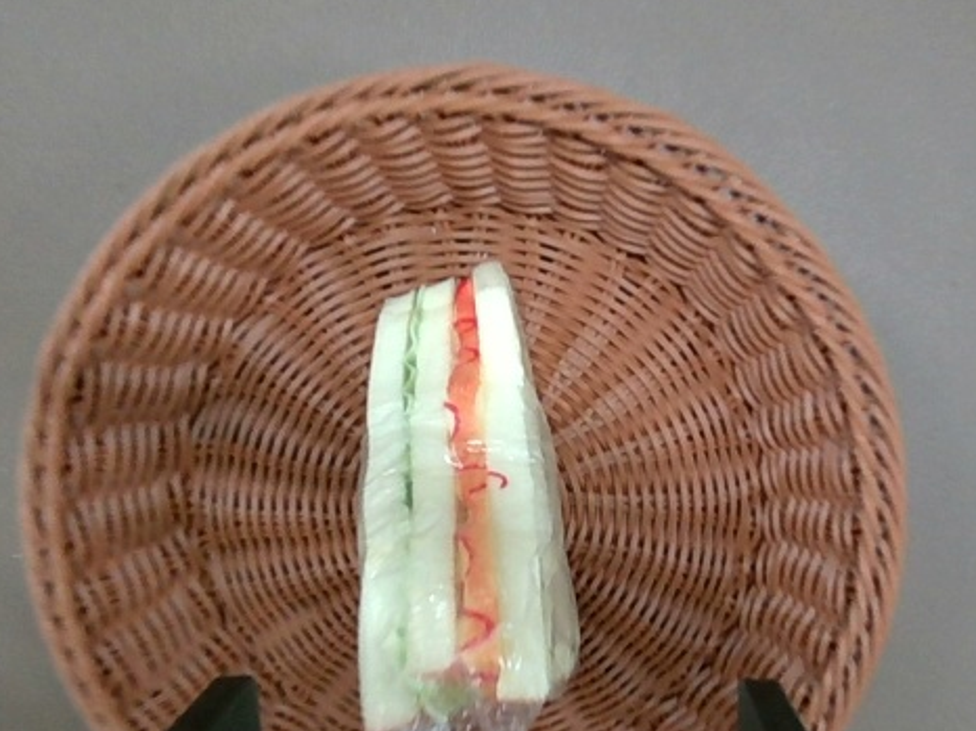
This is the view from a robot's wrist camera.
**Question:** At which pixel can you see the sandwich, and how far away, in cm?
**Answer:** (461, 526), 22 cm

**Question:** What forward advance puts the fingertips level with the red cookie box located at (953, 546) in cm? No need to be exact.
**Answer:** I'd need a view that shows the red cookie box, and this one doesn't.

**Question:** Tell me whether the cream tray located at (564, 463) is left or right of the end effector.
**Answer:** I can't see the cream tray here.

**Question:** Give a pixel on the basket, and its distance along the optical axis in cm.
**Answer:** (727, 254), 27 cm

